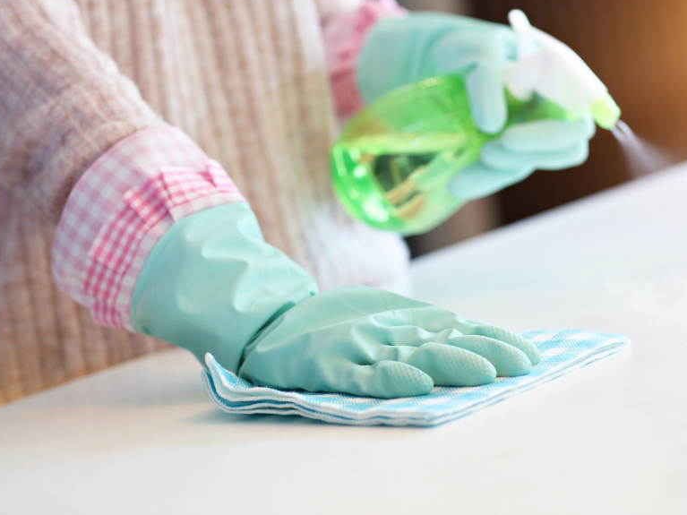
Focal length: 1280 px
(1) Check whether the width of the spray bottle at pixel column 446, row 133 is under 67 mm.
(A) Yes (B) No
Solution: (B)
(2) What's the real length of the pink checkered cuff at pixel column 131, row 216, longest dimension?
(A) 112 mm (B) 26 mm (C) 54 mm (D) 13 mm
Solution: (A)
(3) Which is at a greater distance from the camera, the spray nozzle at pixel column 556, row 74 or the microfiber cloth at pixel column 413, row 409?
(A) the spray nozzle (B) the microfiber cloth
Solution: (A)
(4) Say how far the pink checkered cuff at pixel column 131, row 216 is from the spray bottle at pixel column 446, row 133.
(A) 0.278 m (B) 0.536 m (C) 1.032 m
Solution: (A)
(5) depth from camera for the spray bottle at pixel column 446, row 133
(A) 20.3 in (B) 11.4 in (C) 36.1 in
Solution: (C)
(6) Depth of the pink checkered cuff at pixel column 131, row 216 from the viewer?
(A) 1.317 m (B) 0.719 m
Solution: (B)
